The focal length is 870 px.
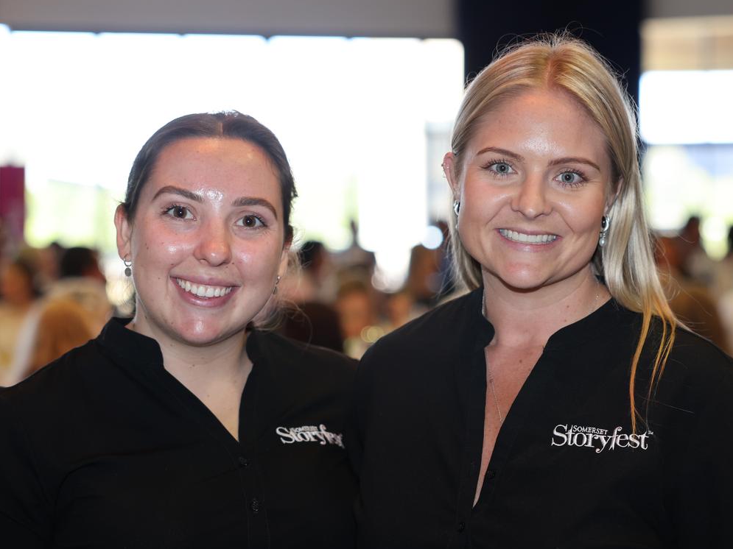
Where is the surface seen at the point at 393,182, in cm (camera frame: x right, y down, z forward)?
(33, -116, 1094)

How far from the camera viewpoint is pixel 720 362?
1710 millimetres

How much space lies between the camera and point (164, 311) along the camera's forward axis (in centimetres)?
193

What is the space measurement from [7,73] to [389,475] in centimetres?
853

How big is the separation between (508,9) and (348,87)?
111 inches

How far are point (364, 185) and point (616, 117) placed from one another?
360 inches

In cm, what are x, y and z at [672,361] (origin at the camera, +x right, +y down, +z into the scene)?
(61, 17, 173)

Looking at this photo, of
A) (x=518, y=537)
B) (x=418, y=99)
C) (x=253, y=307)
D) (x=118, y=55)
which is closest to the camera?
(x=518, y=537)

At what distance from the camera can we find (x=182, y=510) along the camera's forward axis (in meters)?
1.78

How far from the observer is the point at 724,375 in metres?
1.68

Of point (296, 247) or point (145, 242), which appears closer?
point (145, 242)

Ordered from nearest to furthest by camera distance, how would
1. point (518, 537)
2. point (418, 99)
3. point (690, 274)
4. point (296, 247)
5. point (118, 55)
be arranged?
point (518, 537) → point (296, 247) → point (690, 274) → point (118, 55) → point (418, 99)

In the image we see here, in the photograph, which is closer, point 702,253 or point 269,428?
point 269,428

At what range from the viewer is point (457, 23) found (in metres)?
7.43

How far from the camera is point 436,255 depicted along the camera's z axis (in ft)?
22.8

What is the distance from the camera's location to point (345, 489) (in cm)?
203

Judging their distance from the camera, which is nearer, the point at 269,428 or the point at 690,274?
the point at 269,428

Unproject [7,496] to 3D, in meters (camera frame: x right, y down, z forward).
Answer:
(-0.71, 0.44, 1.72)

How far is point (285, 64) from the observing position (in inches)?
346

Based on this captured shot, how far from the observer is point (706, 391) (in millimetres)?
1663

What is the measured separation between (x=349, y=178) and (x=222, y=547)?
941cm

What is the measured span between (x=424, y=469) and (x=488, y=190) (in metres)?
0.61

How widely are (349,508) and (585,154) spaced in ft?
3.11
